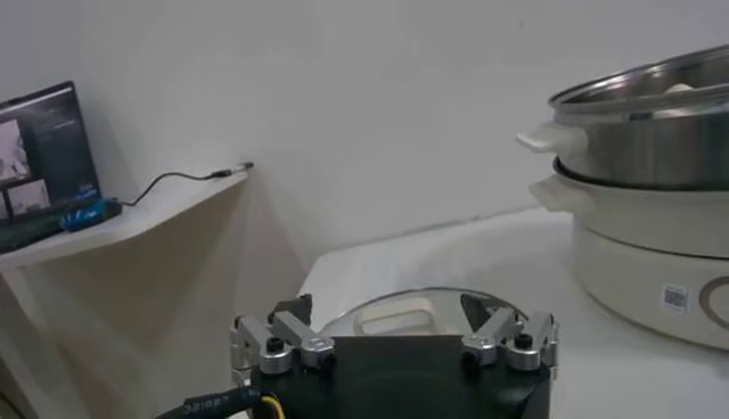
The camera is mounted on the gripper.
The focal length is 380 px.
- From where this photo was taken, how far away is pixel (591, 107)? Answer in a sentence.
- I'd say 31.7 cm.
- From where this photo was taken, how far away is the steamer @ (649, 138)? Answer in a sentence.
- I'd say 28.4 cm.
- From where this photo was taken, how far away is pixel (605, 50)? Answer in a sentence.
- I'd say 62.7 cm.
- From where this photo was taken, how far away is pixel (448, 148)? Answer in a sentence.
- I'd say 71.0 cm.
- From where this photo was taken, how far away is pixel (128, 376)? Answer in a sentence.
- I'd say 99.1 cm.
- From where this photo was taken, how far away is pixel (575, 200)? Answer in a sentence.
- I'd say 35.4 cm.
- Let me know the depth of pixel (279, 297). Tell me briefly.
- About 85.8 cm.
- Can you measure pixel (614, 60) to the steamer @ (649, 138)? Tell me briefly.
- ~45.1 cm
